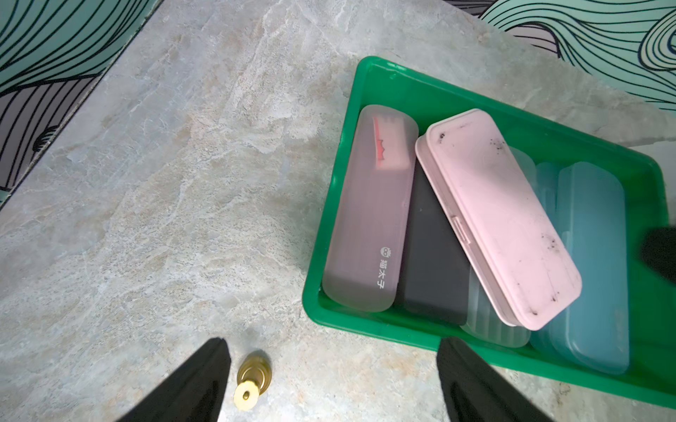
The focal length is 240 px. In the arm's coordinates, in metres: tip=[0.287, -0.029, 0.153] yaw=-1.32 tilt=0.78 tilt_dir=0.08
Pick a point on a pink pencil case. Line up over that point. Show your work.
Pink pencil case: pixel (512, 245)
Where the gripper would land: (316, 320)
Offset right in the picture ≈ 0.190 m
Offset up in the picture ≈ 0.058 m
Picture right, in the arm's axes = (cos(yaw), sin(yaw)) = (cos(-1.32), sin(-1.32)) = (0.248, -0.969)
Picture up, in the arm's axes = (-sin(yaw), cos(yaw)) = (0.969, 0.248)
Move = offset right × picture right + offset up × picture up = 0.190 × (0.248, -0.969) + 0.058 × (0.969, 0.248) = (0.103, -0.170) m
Goal = tip + move = (0.287, -0.029) + (0.103, -0.170) = (0.390, -0.199) m
Length of the move = √(0.103² + (-0.170)²) = 0.199 m
Already lined up (within 0.02 m)? 0.199 ≥ 0.02, so no
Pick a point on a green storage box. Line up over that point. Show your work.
Green storage box: pixel (390, 85)
Where the gripper would land: (316, 320)
Offset right in the picture ≈ 0.081 m
Offset up in the picture ≈ 0.225 m
Picture right, in the arm's axes = (cos(yaw), sin(yaw)) = (cos(-1.32), sin(-1.32)) = (0.248, -0.969)
Picture up, in the arm's axes = (-sin(yaw), cos(yaw)) = (0.969, 0.248)
Move = offset right × picture right + offset up × picture up = 0.081 × (0.248, -0.969) + 0.225 × (0.969, 0.248) = (0.238, -0.023) m
Goal = tip + move = (0.287, -0.029) + (0.238, -0.023) = (0.525, -0.052) m
Length of the move = √(0.238² + (-0.023)²) = 0.239 m
Already lined up (within 0.02 m)? 0.239 ≥ 0.02, so no
